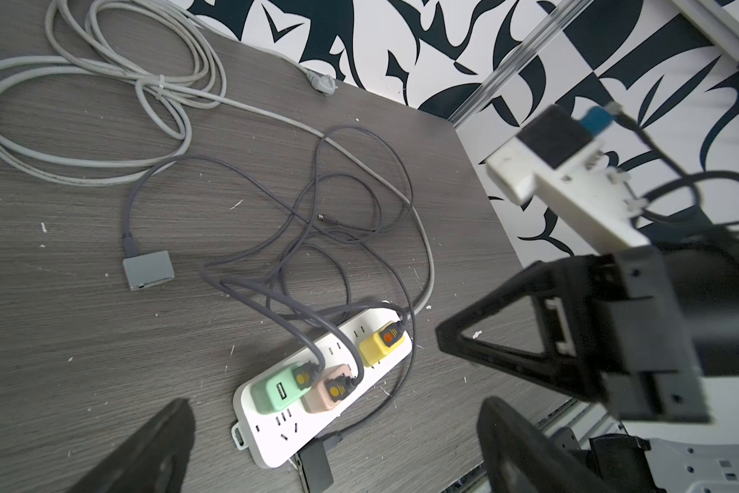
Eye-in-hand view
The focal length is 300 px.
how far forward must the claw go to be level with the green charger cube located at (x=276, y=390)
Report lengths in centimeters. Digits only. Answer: 11.0
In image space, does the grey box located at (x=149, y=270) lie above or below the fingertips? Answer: above
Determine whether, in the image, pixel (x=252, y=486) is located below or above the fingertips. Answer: below
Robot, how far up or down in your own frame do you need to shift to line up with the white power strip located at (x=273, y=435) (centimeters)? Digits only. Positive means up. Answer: -18.0
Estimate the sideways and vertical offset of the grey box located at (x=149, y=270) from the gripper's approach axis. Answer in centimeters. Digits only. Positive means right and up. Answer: -17.7, -6.1
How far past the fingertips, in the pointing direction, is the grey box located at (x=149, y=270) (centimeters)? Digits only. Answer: 18.9
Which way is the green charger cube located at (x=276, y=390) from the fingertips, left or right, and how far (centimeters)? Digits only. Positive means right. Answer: -4.5
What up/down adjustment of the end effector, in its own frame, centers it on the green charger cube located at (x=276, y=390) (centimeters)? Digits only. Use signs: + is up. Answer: -12.4
